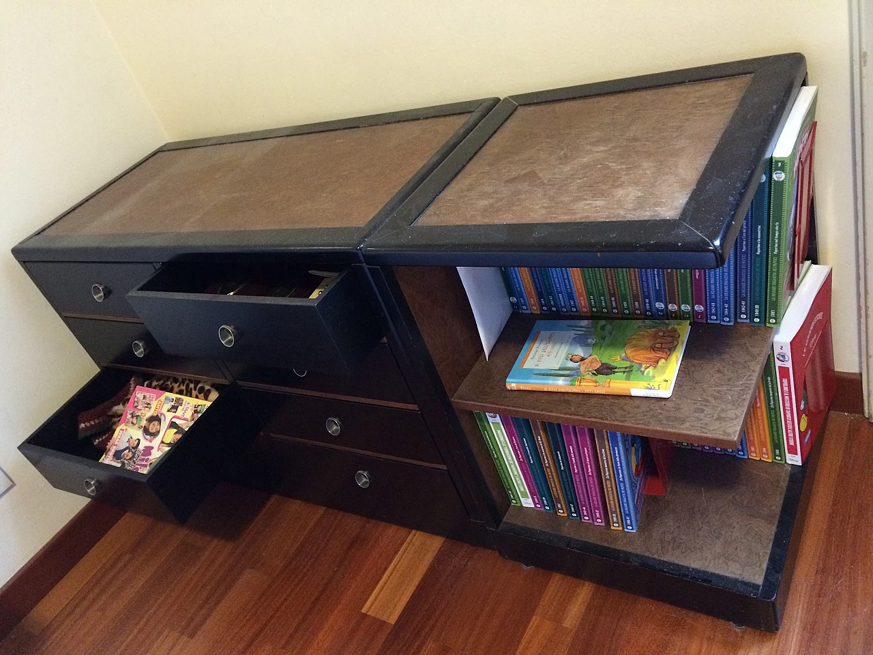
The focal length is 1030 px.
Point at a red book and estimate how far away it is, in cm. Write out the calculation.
Pixel: (806, 364)
Opposite edges: (797, 463), (813, 265)
Apparent span = √((813 - 797)² + (463 - 265)²) = 199 px
Physical span ≈ 28.2 cm
Depth = focal length × physical span / apparent span = 1030 × 28.2 / 199 = 146.0 cm
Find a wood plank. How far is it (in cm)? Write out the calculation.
Pixel: (664, 418)
Opposite edges: (457, 389), (756, 387)
Apparent span = √((756 - 457)² + (389 - 387)²) = 299 px
Physical span ≈ 39.3 cm
Depth = focal length × physical span / apparent span = 1030 × 39.3 / 299 = 135.4 cm
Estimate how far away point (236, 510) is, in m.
1.96
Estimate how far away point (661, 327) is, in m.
1.44
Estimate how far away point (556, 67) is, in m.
1.56
